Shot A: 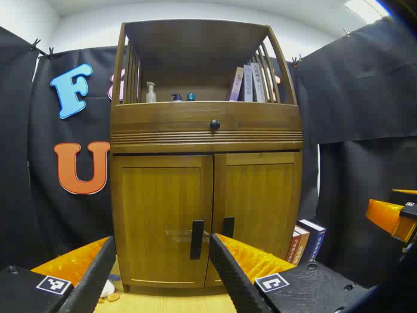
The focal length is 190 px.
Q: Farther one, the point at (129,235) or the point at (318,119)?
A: the point at (318,119)
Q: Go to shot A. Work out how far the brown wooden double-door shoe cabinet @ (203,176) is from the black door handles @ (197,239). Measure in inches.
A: 7.3in
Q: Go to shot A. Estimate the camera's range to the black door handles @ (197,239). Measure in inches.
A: 17.7in
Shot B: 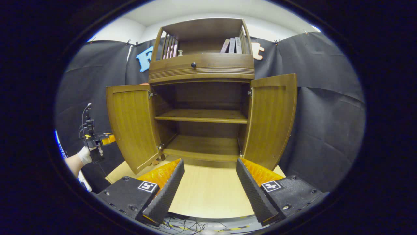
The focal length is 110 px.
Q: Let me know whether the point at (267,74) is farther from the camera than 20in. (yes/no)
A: yes
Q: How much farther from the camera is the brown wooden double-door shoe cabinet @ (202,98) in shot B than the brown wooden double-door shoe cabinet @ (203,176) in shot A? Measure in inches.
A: 13.7in
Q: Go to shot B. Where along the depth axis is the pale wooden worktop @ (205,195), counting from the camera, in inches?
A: 15.5in
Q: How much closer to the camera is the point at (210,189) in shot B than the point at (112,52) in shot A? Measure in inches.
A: 15.1in
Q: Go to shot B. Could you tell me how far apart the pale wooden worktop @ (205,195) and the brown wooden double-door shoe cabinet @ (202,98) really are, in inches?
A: 30.5in
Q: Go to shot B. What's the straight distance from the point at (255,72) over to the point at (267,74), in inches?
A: 5.6in
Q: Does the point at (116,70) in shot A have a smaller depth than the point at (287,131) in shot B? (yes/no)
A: no
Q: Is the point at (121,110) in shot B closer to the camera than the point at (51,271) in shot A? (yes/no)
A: no
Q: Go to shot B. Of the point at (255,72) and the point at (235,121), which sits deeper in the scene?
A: the point at (255,72)
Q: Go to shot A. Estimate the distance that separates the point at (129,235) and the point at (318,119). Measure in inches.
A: 48.5in
